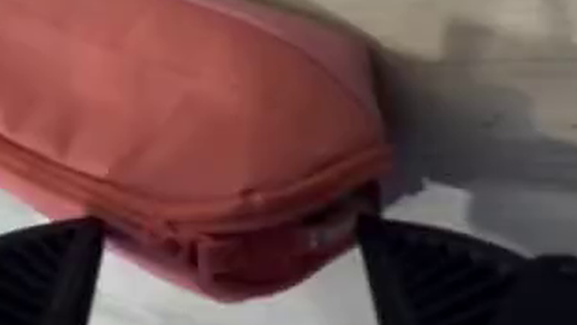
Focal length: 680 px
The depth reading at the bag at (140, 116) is 8.1 inches.
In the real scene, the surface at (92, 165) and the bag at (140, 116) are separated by 0.8 inches, point to point.
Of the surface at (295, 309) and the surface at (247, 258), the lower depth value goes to the surface at (247, 258).
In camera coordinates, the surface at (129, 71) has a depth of 8.5 inches.
